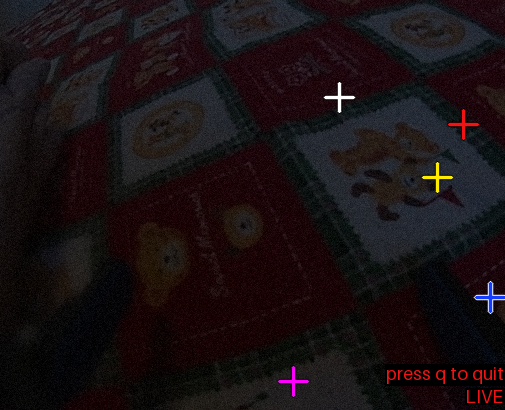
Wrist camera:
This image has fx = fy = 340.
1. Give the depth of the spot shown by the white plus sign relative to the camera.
0.175 m
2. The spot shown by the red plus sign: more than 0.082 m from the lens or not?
yes
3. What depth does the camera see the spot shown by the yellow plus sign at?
0.130 m
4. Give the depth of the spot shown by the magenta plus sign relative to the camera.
0.105 m
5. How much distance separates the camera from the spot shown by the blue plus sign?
0.097 m
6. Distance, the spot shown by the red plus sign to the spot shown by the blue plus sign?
0.086 m
